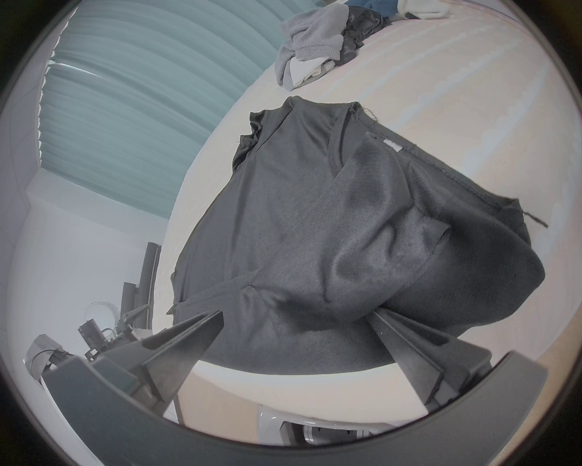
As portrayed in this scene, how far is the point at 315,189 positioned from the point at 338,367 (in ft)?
0.509

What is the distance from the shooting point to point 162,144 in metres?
1.247

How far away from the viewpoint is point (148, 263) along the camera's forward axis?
1.719 metres

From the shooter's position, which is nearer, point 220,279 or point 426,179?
point 426,179

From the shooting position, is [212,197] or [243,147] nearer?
[243,147]

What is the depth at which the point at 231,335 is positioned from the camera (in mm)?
170

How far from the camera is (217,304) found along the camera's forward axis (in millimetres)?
209

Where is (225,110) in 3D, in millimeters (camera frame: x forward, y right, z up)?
(1169, -603, 1139)

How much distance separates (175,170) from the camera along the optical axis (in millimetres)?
1556

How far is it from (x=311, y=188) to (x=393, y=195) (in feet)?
0.299

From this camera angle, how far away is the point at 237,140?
0.429 m

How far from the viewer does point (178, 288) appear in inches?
14.87

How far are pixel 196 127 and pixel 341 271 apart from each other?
1825 mm

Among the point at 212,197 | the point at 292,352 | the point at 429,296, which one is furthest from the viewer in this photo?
the point at 212,197

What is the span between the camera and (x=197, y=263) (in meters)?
0.316

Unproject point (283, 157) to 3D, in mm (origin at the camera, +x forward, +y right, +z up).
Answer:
(212, -10, 108)

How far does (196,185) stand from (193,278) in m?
0.523

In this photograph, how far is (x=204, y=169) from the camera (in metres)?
0.636

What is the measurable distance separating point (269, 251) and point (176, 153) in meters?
1.956

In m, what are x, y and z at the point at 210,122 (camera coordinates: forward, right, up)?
(1.226, -0.774, 1.067)

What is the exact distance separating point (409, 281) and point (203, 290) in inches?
11.79

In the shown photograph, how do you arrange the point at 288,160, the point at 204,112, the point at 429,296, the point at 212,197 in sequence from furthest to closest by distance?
1. the point at 204,112
2. the point at 212,197
3. the point at 288,160
4. the point at 429,296
